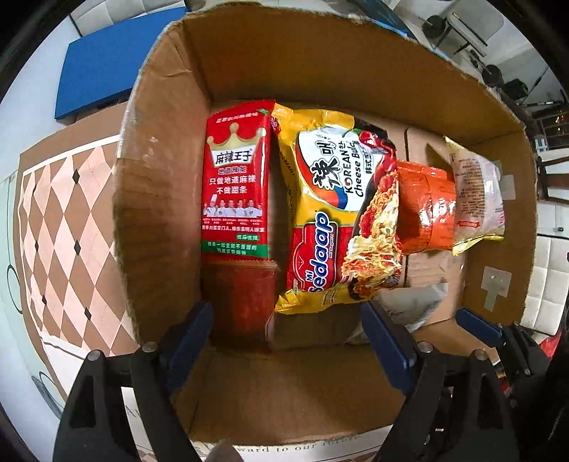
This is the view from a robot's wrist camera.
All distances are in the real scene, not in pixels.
[INFO] spatial distance the point at (367,226) to the point at (222,322): 13.9 cm.
[INFO] depth of the point at (228,387): 13.5 cm.
[INFO] 3D dist the point at (433,307) to the point at (151,356): 20.9 cm.
[INFO] est. distance the point at (232,306) to the point at (304,253): 7.1 cm.
